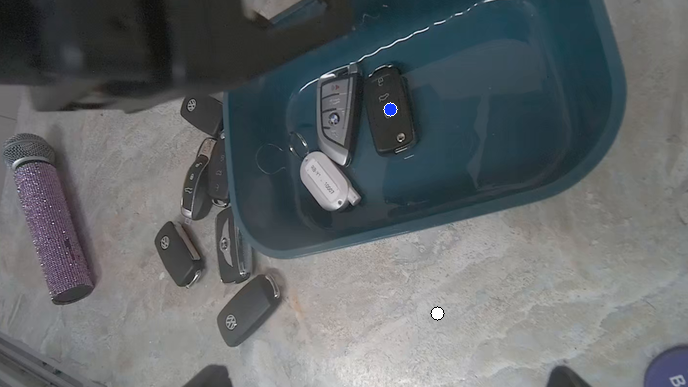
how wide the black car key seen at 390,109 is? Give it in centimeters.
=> 3.4 cm
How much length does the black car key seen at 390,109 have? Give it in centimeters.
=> 6.6 cm
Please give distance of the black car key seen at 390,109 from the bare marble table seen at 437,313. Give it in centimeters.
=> 14.5 cm
